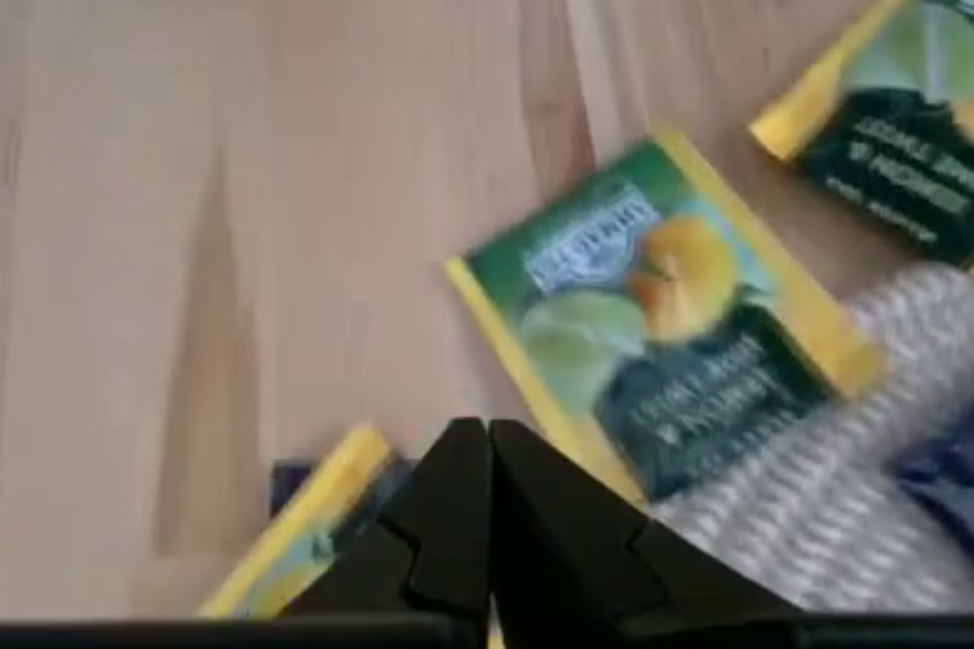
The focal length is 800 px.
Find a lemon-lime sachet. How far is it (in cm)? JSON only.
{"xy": [667, 331], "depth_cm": 17.6}
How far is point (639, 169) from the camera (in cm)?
19.3
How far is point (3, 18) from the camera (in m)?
0.276
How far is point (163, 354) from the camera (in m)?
0.219
